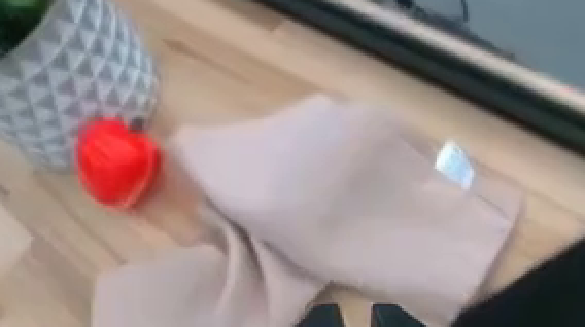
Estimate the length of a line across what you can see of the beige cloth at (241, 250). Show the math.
Actual size: about 24.6 cm
Edges: (91, 298), (454, 184)
Size in the image = sqrt((454 - 91)^2 + (298 - 184)^2) = 380 px
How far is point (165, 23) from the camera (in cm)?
57.5
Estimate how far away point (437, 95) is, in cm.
46.2
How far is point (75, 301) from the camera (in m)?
0.48
